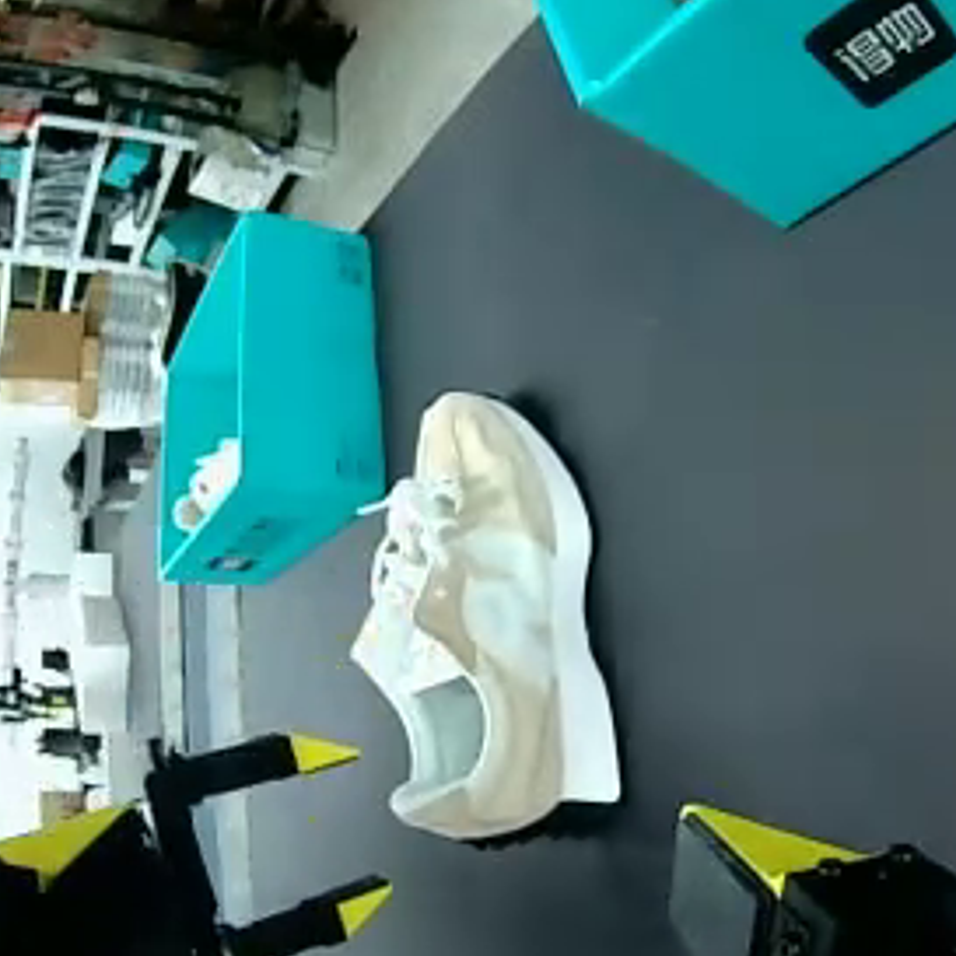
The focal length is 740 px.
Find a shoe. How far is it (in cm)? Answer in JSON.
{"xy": [478, 635], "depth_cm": 38.6}
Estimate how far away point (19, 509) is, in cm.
392.8
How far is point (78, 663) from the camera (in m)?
2.149
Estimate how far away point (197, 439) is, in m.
0.968
